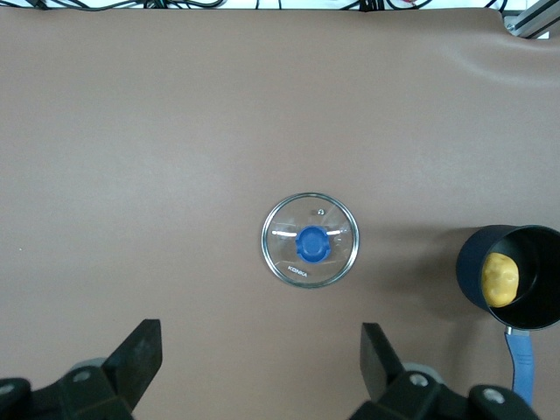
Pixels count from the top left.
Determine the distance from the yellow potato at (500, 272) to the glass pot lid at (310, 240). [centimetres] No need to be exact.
about 33 centimetres
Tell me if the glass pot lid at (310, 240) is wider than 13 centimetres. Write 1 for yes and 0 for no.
1
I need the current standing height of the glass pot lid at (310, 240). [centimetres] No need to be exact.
about 6 centimetres
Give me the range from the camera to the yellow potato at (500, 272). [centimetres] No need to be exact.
about 57 centimetres
